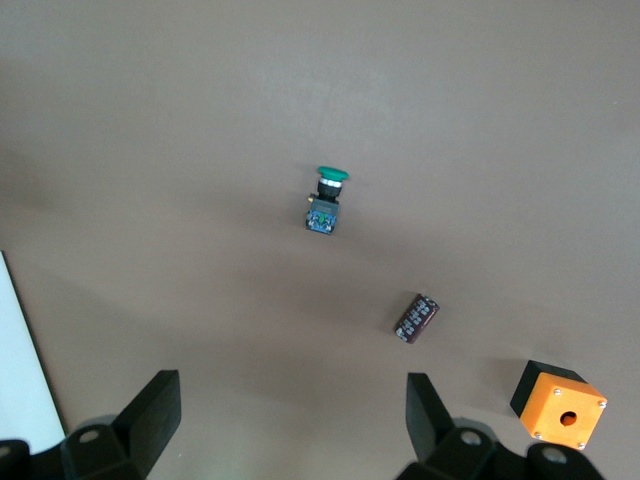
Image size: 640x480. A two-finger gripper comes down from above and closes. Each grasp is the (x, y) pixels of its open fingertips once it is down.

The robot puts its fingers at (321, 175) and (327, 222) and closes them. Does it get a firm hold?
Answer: No

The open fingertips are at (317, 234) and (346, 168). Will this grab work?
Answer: Yes

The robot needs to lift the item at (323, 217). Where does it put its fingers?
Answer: [[301, 193], [347, 205]]

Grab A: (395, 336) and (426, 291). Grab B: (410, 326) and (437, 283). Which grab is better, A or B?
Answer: A

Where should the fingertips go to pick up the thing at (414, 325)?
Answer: [[400, 302], [429, 327]]

